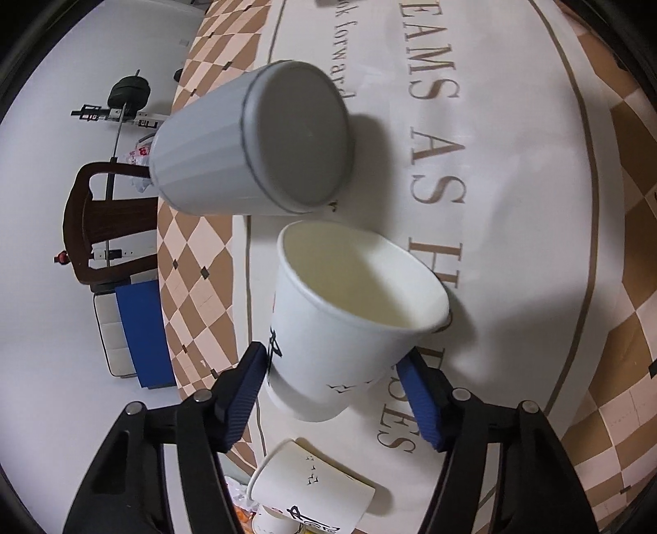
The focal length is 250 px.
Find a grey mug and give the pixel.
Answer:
(255,139)

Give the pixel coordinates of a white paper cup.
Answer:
(349, 316)

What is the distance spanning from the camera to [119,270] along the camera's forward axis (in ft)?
1.91

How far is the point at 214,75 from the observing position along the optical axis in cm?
23.9

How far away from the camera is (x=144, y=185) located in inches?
52.57

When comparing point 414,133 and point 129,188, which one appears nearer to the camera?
point 414,133

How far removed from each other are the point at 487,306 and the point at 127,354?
48.95 inches

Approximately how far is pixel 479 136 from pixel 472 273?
3.02 inches

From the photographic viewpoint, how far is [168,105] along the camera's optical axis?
1463 millimetres

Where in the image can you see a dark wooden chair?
(110, 229)

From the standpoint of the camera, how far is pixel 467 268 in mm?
122

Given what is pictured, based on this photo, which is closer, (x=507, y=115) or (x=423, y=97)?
(x=507, y=115)

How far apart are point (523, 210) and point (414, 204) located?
6.3 cm

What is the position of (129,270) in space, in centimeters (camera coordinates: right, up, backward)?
(-63.4, 2.5, -61.0)

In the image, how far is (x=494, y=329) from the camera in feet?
0.38

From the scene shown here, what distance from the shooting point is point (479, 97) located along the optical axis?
99mm

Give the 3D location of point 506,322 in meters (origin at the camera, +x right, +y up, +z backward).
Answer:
(0.096, -0.024, -0.113)

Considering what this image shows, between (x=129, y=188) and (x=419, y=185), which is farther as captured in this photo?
(x=129, y=188)

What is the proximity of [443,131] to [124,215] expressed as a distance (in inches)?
35.12

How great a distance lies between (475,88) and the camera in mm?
99
